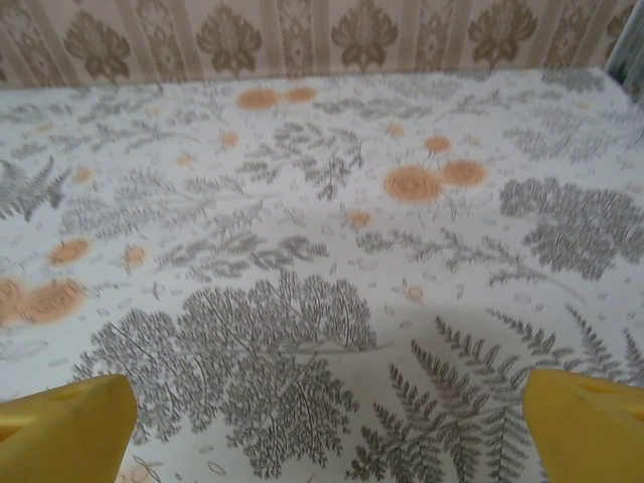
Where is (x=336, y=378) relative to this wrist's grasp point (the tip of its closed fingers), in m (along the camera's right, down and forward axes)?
(0.004, 0.032, 0.099)

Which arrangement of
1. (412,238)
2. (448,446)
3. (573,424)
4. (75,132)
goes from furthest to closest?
1. (75,132)
2. (412,238)
3. (448,446)
4. (573,424)

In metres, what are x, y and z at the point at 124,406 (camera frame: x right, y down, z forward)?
(-0.047, 0.038, 0.090)

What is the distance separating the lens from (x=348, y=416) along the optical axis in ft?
0.59

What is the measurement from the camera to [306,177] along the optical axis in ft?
0.97

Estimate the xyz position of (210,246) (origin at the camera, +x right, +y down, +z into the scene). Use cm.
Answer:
(-7.3, 0.3, 25.2)

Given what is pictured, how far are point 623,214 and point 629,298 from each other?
71 mm

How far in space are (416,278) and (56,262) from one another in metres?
0.23

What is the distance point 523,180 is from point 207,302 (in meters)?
0.23

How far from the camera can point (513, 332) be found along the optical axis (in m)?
0.20

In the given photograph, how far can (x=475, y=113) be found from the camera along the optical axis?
1.131ft

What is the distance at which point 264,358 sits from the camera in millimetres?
200

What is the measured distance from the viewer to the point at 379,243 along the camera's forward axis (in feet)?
0.82

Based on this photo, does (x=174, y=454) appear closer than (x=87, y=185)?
Yes

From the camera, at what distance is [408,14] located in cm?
39.1

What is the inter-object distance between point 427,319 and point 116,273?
18.7 centimetres

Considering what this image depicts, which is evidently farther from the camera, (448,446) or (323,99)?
(323,99)

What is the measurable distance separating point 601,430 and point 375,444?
119 mm

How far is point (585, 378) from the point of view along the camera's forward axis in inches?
3.28

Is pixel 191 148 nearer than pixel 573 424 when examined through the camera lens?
No

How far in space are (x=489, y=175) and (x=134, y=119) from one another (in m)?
0.31

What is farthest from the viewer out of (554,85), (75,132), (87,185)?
(554,85)

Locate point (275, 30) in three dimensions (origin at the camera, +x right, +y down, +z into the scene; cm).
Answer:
(-5.1, -21.7, 40.2)

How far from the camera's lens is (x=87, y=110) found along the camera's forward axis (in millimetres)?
372

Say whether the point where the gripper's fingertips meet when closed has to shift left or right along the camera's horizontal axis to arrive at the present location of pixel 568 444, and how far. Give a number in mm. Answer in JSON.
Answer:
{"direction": "right", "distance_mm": 48}

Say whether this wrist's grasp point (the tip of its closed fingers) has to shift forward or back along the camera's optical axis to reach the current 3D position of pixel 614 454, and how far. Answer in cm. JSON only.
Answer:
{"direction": "back", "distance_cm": 2.6}

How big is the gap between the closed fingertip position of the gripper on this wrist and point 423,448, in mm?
103
